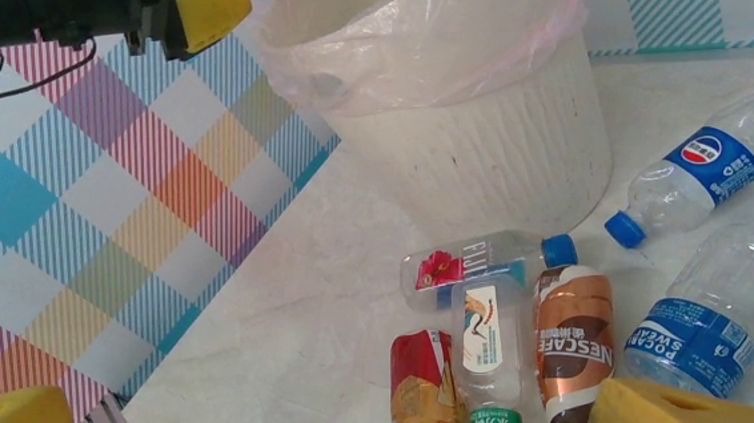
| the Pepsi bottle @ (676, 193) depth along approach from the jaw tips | 32.1 centimetres |
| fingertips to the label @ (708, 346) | 34.1 centimetres |
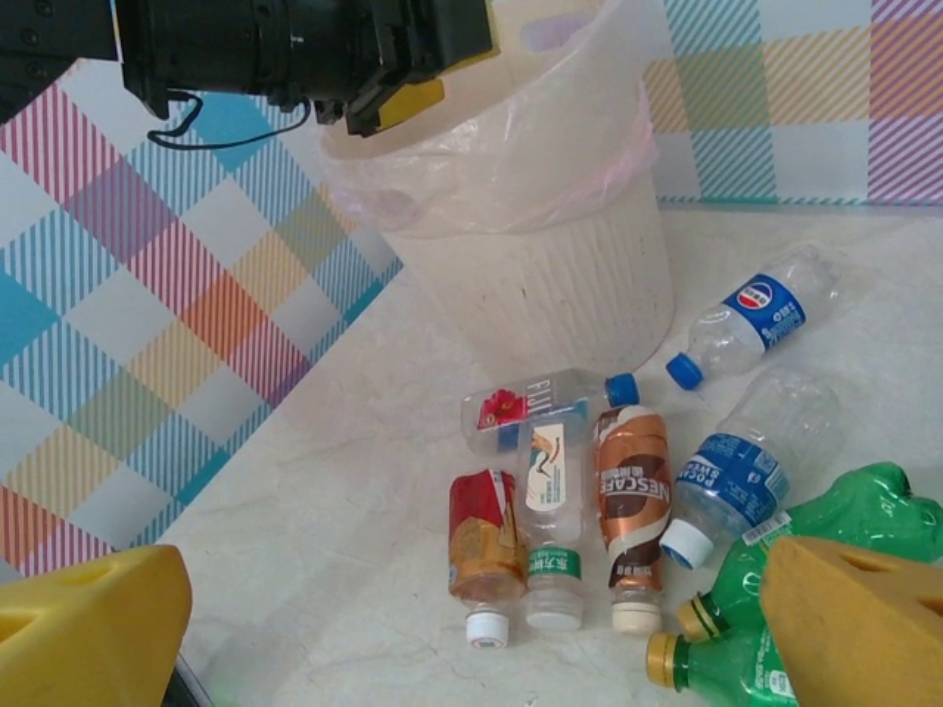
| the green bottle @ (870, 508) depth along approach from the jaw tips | 19.2 centimetres |
